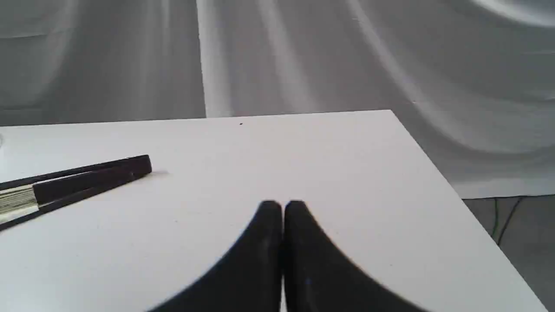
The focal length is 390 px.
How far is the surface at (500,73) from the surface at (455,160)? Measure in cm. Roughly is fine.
It's about 38 centimeters.

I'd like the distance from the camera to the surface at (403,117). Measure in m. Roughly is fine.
The depth is 1.53 meters.

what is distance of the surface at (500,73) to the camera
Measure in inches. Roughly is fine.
59 inches from the camera.

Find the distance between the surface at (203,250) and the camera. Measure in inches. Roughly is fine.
The depth is 16 inches.

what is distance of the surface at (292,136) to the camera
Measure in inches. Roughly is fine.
24 inches.

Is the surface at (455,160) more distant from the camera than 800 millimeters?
yes

